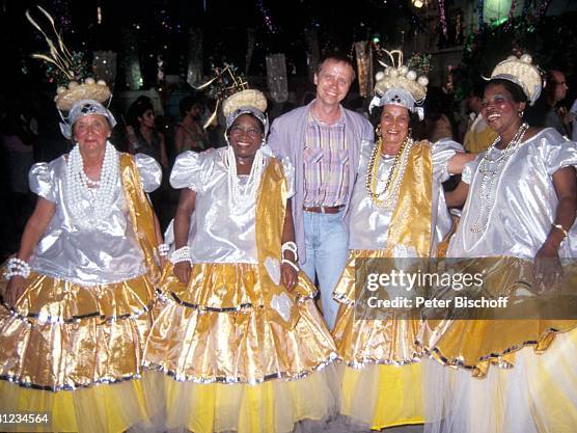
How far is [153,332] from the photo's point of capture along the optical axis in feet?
11.6

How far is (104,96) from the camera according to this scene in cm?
380

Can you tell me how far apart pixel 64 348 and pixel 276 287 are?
127 cm

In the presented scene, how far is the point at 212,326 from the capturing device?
3467 millimetres

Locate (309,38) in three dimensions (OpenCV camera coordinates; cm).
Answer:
(51, -424, 1396)

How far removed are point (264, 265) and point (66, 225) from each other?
4.08 ft

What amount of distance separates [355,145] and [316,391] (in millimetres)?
1675

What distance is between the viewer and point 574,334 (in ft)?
10.3

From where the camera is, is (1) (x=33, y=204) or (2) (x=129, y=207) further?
(1) (x=33, y=204)

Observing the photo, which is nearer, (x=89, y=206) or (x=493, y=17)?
(x=89, y=206)

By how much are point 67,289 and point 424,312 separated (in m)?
2.17

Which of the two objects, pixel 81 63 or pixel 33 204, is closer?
pixel 81 63

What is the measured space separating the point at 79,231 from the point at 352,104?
5890mm

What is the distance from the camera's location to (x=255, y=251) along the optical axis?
3646 mm

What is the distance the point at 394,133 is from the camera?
379 cm

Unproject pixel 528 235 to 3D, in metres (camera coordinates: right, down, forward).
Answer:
(1.38, 0.11, 3.33)

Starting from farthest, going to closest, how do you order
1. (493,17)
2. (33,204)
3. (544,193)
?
(493,17)
(33,204)
(544,193)

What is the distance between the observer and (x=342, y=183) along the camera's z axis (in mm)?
4014

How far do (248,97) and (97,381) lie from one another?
1947 mm

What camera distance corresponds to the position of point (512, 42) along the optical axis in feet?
38.8

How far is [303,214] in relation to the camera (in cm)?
403

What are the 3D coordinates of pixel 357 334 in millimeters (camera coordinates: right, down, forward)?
(435, 746, 3675)

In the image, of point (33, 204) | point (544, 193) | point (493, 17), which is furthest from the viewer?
point (493, 17)
